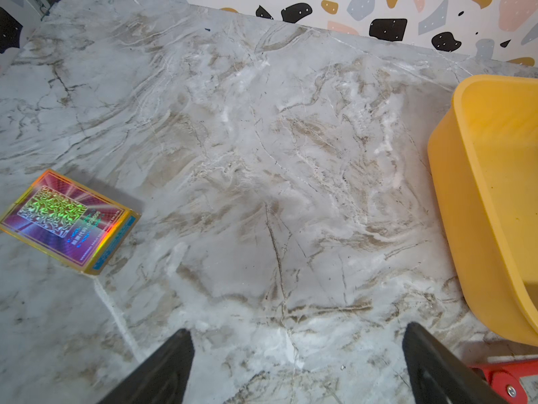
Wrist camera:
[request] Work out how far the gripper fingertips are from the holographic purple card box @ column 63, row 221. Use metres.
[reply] 0.228m.
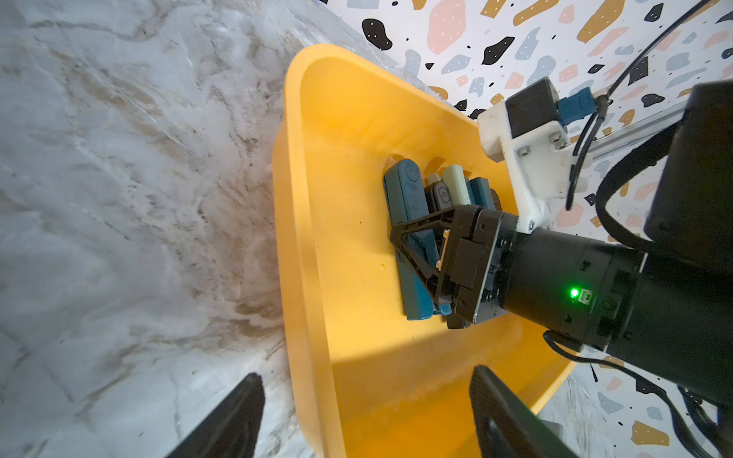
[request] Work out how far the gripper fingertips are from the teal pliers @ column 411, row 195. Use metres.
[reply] 0.176m.
